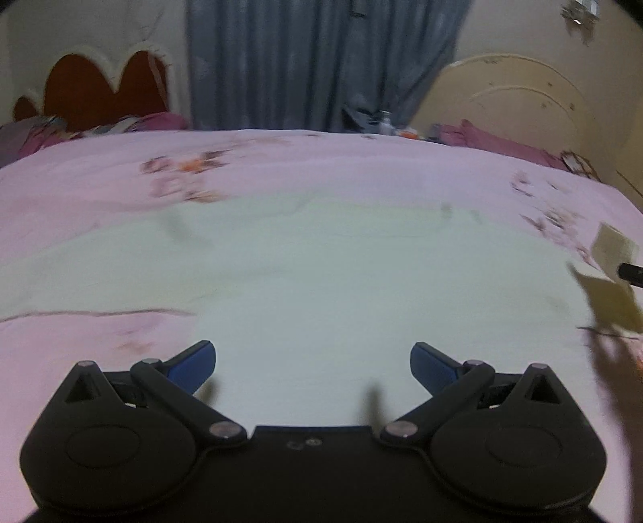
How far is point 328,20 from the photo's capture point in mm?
1027

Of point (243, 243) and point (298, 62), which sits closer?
point (243, 243)

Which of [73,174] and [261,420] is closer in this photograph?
[261,420]

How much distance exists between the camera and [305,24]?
3.473ft

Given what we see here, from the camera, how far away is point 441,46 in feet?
3.602

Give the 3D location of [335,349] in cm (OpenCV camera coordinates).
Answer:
(1.5, 5.5, 21.0)

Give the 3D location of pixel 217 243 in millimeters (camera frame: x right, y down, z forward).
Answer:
(-93, -27, 275)

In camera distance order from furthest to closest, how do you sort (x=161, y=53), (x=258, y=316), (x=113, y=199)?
(x=161, y=53) → (x=113, y=199) → (x=258, y=316)

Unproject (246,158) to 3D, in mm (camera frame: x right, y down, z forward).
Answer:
(-96, -160, 394)

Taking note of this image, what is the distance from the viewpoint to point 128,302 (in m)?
0.220

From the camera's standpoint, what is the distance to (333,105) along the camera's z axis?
1.363 m

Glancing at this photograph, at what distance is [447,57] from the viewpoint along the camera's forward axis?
3.781 ft

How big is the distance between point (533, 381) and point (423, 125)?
5.577 ft

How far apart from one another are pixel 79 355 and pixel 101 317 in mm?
41

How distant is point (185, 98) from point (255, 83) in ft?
1.305

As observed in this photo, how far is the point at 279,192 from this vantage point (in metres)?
0.343

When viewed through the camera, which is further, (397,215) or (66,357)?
(397,215)

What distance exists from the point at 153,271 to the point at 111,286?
0.046 m

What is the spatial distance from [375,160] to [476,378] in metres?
0.401

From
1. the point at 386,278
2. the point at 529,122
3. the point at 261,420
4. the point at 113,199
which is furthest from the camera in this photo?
the point at 529,122

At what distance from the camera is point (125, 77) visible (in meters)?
1.126

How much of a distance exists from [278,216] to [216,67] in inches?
53.84

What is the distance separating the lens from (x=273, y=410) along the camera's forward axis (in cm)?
17.5
